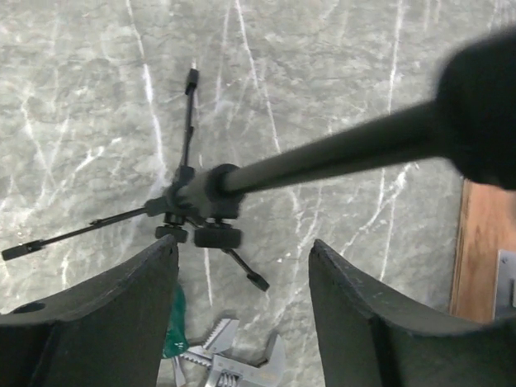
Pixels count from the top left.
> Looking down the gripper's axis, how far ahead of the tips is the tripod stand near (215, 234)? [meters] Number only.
0.008
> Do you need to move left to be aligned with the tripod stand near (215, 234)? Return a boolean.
True
